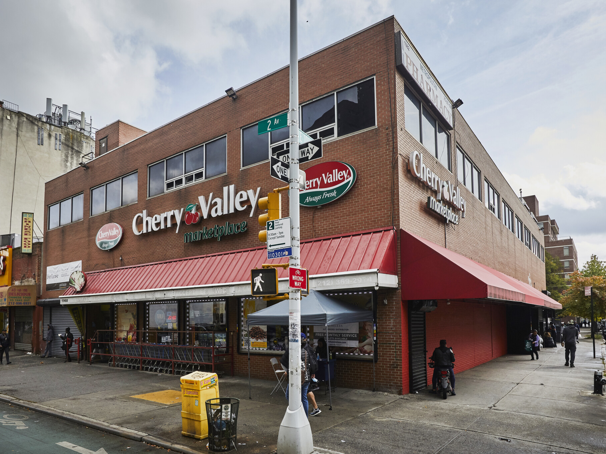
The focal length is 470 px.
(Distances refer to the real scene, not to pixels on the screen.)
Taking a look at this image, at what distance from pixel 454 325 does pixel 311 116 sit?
8.80 metres

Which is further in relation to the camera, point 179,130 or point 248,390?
point 179,130

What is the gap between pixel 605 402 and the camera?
37.2ft

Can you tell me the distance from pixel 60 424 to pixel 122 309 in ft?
38.2

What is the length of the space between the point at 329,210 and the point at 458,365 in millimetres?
7639

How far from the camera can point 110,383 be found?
579 inches

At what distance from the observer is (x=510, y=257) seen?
1081 inches

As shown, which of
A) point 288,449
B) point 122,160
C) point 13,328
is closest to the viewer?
point 288,449

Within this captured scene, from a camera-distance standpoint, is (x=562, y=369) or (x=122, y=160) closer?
(x=562, y=369)

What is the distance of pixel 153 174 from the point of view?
2009cm

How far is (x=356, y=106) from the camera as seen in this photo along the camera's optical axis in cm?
1379

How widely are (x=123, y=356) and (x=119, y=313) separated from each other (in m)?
3.13

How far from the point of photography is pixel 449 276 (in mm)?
11543

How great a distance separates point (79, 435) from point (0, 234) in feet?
99.9

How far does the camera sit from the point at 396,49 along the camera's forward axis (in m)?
13.1

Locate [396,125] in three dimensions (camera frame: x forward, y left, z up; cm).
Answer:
(1287, -254, 278)

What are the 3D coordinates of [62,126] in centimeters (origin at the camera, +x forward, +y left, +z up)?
(3771, 1953, 815)

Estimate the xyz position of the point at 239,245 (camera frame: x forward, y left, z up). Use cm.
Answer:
(1608, 218, -64)

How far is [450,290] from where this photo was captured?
11.5 metres

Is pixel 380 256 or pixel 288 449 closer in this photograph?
pixel 288 449

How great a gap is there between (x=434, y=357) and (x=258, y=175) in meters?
7.95

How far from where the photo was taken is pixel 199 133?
719 inches

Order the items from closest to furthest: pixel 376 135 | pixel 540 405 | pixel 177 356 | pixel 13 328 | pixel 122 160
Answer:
1. pixel 540 405
2. pixel 376 135
3. pixel 177 356
4. pixel 122 160
5. pixel 13 328
